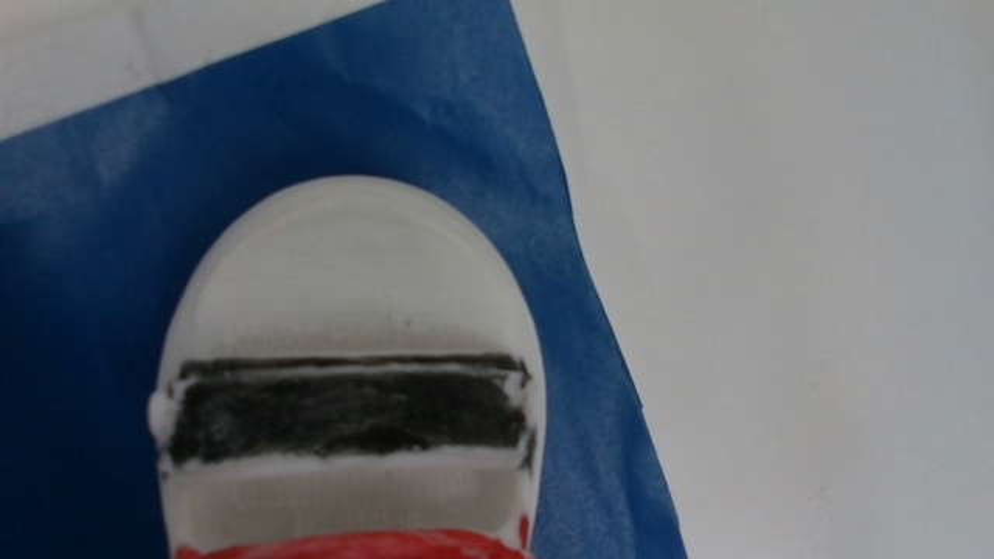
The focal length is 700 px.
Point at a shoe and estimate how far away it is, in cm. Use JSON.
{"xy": [350, 280], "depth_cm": 10.2}
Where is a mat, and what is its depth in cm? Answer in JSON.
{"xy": [93, 233], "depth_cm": 11.7}
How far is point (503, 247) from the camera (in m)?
0.134
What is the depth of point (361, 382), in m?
0.097
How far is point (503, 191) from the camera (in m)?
0.132
